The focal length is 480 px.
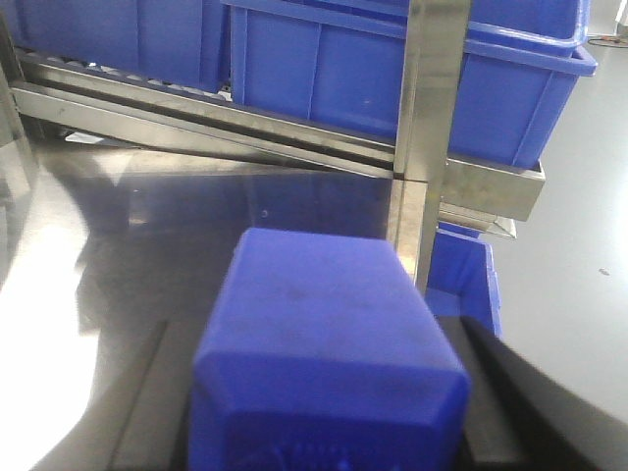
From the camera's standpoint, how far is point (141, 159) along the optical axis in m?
0.672

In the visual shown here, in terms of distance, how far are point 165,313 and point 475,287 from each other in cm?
86.9

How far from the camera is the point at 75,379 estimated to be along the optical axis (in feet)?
1.195

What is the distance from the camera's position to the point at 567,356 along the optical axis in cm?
126.5

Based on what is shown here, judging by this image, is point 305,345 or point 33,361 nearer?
point 305,345

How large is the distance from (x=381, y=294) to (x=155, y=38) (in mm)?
749

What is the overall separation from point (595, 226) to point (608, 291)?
1.195 feet

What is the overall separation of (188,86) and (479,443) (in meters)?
0.772

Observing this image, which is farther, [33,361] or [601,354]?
[601,354]

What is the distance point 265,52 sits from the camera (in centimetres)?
65.8

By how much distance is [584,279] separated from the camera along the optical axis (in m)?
1.516

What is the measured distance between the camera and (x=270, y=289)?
0.093 metres

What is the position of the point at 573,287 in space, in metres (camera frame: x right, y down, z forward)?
(0.787, 0.206, 1.487)

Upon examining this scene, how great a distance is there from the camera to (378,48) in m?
0.613

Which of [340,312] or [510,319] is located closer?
[340,312]

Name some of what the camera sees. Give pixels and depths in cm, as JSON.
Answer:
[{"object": "identical blue block", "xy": [324, 314], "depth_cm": 8.6}]

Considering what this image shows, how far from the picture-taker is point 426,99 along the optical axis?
1.837 feet

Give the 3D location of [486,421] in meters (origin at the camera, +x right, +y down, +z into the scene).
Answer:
(0.029, 0.034, 0.082)
